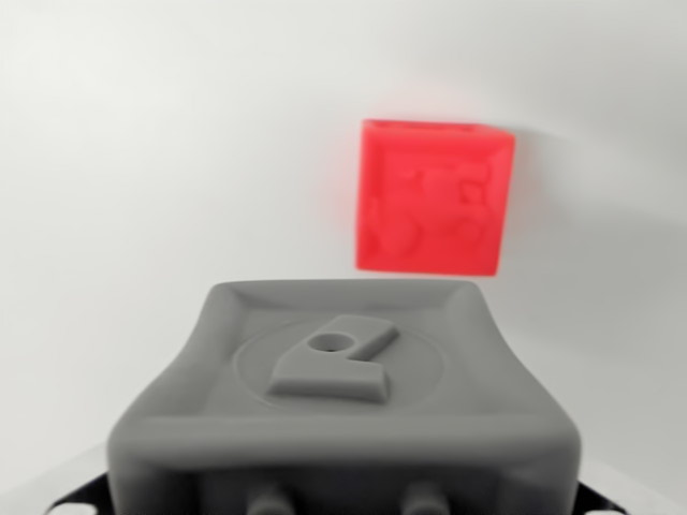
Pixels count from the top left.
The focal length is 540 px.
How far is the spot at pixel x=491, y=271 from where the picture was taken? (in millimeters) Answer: 206 millimeters
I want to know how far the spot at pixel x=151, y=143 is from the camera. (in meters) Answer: 0.244 meters
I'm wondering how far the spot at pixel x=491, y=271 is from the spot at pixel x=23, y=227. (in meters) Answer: 0.213 meters
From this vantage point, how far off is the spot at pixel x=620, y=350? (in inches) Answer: 10.6 inches
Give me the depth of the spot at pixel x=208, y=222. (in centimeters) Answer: 25.4 centimeters
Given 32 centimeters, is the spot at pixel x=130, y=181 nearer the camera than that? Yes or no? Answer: Yes
